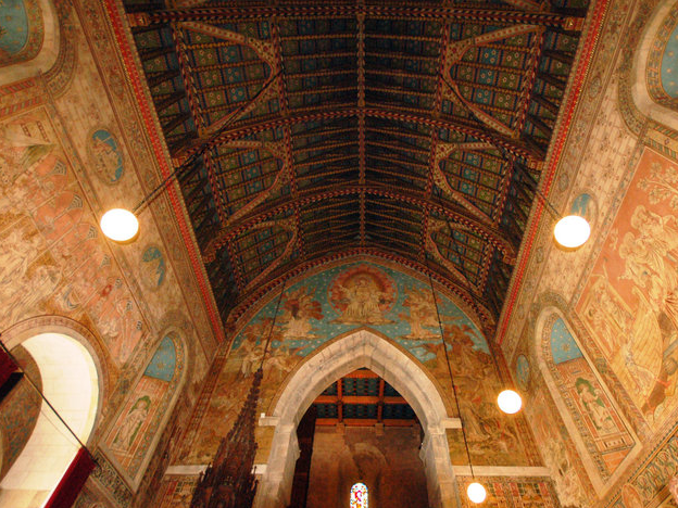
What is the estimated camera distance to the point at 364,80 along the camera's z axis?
1151 centimetres

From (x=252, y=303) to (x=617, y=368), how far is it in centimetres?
1042

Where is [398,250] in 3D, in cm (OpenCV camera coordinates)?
(215, -13, 1527)

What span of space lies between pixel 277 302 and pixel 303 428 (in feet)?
20.8

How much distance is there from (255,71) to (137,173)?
3.57 m

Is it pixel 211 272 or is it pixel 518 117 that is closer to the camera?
pixel 518 117

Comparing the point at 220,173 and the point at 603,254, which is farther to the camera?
the point at 220,173

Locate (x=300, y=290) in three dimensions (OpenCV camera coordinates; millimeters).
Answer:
(-1264, 1238, 14617)

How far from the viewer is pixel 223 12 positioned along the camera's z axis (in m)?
8.33

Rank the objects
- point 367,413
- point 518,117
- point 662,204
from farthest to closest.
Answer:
point 367,413, point 518,117, point 662,204

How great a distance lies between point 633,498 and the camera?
640cm

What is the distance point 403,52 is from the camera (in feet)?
34.4

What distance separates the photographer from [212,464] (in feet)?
30.0

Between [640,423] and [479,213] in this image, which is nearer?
[640,423]

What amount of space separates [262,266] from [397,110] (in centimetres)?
646

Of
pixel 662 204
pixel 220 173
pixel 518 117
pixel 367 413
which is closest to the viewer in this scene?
pixel 662 204

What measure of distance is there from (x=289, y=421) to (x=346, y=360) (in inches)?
95.8

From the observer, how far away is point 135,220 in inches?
227

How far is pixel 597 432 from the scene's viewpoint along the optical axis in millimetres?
7657

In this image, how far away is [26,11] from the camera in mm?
6624

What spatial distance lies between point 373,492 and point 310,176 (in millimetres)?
12914

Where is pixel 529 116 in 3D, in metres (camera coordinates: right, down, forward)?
(4.20, -3.02, 9.18)

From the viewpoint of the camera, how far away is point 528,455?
9881mm
